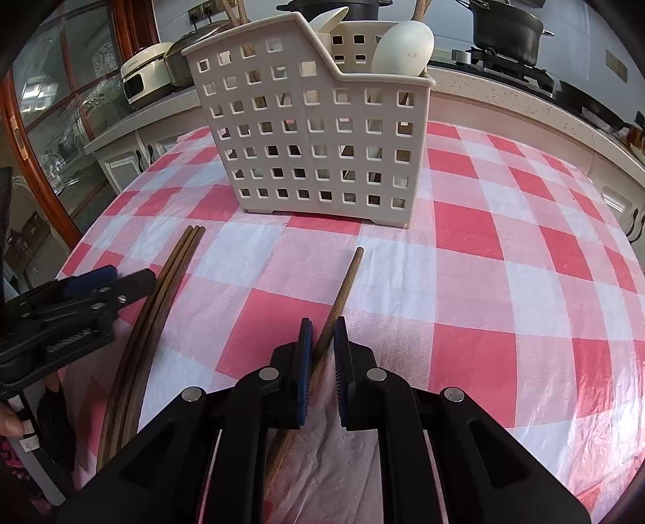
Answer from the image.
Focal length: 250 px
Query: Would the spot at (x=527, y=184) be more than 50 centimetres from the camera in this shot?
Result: No
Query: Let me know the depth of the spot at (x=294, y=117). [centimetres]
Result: 13 centimetres
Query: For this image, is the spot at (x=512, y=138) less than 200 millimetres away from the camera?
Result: No
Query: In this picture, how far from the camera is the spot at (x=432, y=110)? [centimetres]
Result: 32 centimetres
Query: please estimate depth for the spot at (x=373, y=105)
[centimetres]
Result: 11 centimetres
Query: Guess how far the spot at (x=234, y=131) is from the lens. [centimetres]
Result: 14 centimetres
